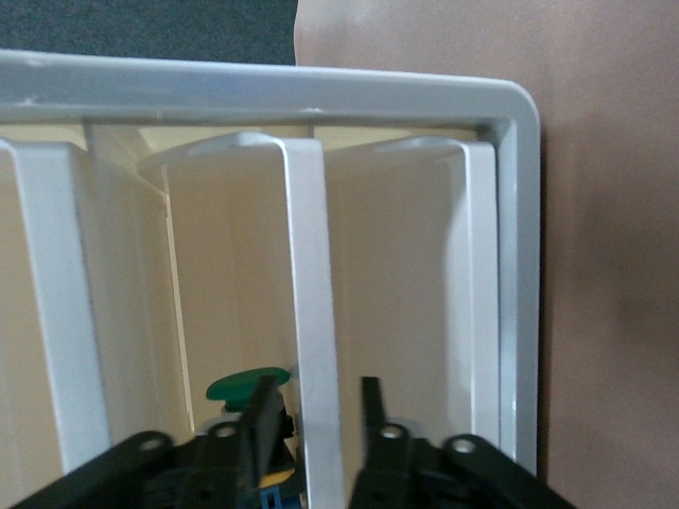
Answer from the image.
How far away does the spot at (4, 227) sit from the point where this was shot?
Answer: Roughly 16.9 centimeters.
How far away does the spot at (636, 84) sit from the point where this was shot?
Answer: Roughly 11.8 centimeters.
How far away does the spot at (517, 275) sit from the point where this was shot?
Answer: Roughly 15.1 centimeters.
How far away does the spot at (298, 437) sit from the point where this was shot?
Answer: Roughly 15.4 centimeters.
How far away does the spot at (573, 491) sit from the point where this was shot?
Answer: Roughly 15.0 centimeters.
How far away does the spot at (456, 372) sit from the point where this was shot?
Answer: Roughly 16.5 centimeters.
